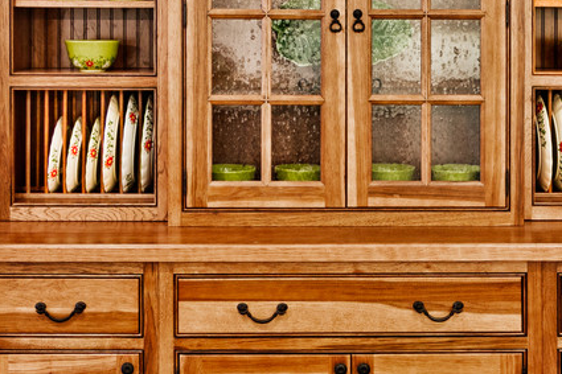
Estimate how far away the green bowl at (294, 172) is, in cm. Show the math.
Edges: (274, 172), (320, 172)
Physical size ≈ 11.9 cm
Size in pixels = 320 − 274 = 46 px
Focal length ≈ 1010 px
Distance = focal length × physical size ÷ size in pixels = 1010 × 11.9 ÷ 46 = 261.3 cm
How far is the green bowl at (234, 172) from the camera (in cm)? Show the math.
Edges: (211, 172), (256, 172)
Physical size ≈ 11.6 cm
Size in pixels = 256 − 211 = 45 px
Distance = focal length × physical size ÷ size in pixels = 1010 × 11.6 ÷ 45 = 260.4 cm
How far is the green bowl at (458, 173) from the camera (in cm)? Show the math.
Edges: (431, 172), (480, 172)
Physical size ≈ 12.4 cm
Size in pixels = 480 − 431 = 49 px
Distance = focal length × physical size ÷ size in pixels = 1010 × 12.4 ÷ 49 = 255.6 cm
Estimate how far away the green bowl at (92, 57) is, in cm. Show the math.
Edges: (66, 47), (118, 47)
Physical size ≈ 14.5 cm
Size in pixels = 118 − 66 = 52 px
Distance = focal length × physical size ÷ size in pixels = 1010 × 14.5 ÷ 52 = 281.6 cm
